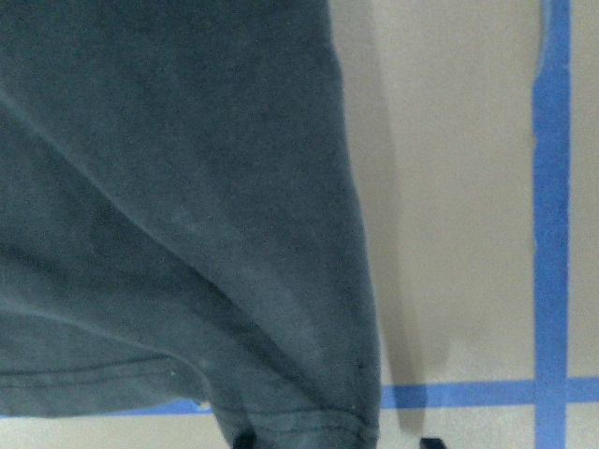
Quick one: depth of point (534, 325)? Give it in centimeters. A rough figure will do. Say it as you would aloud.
fourteen centimetres
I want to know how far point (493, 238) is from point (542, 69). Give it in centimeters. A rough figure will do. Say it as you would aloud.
five centimetres
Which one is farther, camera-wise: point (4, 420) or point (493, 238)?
point (4, 420)
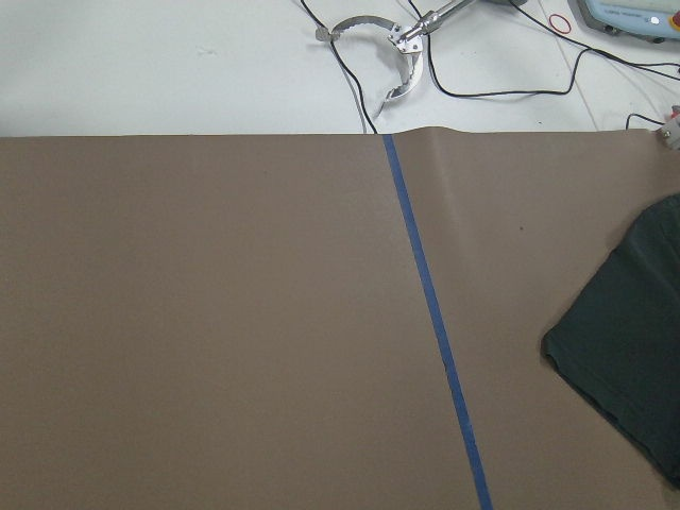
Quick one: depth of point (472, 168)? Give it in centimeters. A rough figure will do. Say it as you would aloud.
fifty-one centimetres
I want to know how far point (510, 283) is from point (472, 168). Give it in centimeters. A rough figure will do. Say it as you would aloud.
thirteen centimetres
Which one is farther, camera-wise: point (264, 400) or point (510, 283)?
point (510, 283)
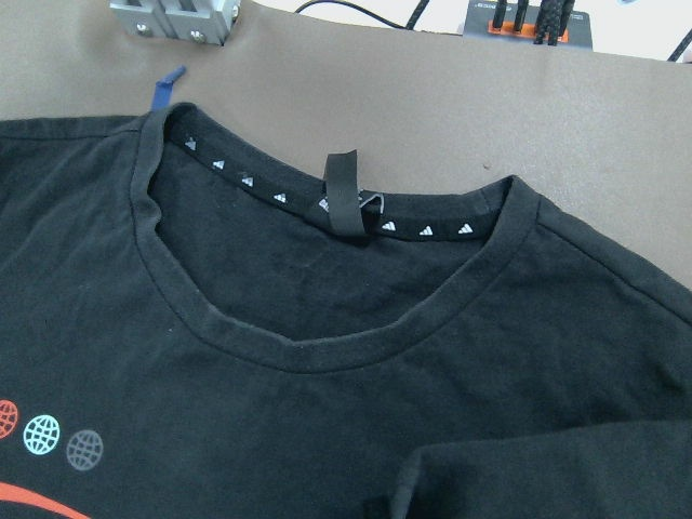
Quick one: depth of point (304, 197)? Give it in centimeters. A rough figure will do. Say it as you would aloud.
twenty-six centimetres
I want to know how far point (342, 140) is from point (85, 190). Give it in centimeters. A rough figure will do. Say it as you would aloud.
fourteen centimetres
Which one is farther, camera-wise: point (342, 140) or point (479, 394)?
point (342, 140)
